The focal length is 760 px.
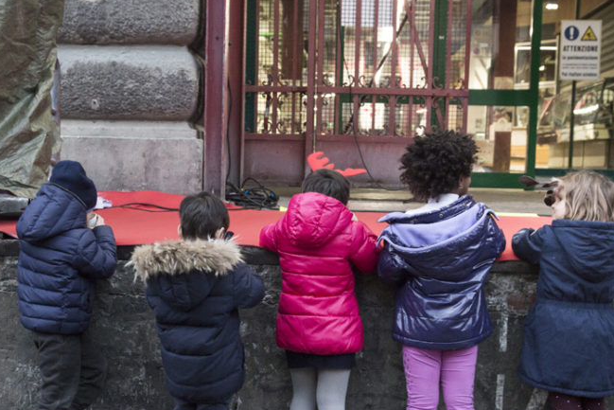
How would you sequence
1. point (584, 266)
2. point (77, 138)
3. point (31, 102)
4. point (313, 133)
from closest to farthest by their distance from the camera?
point (584, 266), point (31, 102), point (77, 138), point (313, 133)

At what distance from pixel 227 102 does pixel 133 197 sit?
129 centimetres

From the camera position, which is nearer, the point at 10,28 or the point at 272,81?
the point at 10,28

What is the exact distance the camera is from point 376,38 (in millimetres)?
6238

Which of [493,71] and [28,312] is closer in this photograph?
[28,312]

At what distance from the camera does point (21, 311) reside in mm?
3184

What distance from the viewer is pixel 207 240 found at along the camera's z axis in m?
3.01

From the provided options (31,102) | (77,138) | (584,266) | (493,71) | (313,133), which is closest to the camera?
(584,266)

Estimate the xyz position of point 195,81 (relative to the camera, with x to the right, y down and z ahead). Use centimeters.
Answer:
(-78, -86, 533)

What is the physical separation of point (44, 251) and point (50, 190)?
0.82ft

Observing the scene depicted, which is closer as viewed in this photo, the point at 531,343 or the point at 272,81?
the point at 531,343

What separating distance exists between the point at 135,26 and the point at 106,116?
2.17 feet

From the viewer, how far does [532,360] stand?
10.3ft

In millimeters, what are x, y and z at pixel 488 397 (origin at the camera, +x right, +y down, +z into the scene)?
(811, 859, 3413)

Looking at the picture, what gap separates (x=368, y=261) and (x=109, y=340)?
1284 mm

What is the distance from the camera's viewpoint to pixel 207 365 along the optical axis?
300 cm

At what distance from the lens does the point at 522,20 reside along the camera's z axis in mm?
7996

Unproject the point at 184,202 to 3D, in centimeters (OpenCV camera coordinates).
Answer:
(-50, -1, 305)

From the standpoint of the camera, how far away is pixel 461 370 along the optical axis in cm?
312

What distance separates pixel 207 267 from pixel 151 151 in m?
2.65

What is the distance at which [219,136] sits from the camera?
18.0 feet

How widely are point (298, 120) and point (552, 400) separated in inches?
149

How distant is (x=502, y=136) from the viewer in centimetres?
820
